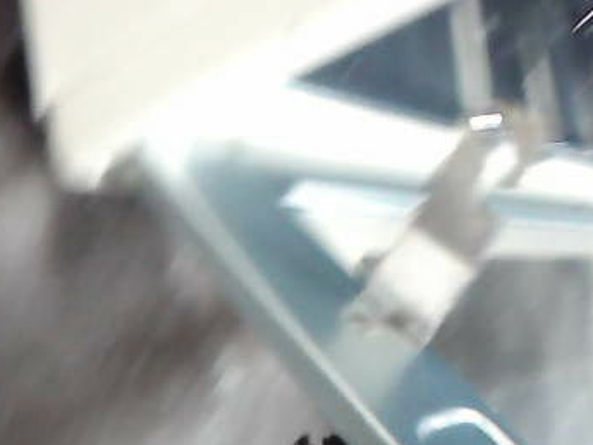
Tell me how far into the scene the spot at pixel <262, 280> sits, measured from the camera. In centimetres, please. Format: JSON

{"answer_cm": 12.5}

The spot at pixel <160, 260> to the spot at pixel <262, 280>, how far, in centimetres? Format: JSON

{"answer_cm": 8.3}

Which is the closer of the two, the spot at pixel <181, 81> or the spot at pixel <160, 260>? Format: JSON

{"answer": "spot at pixel <181, 81>"}

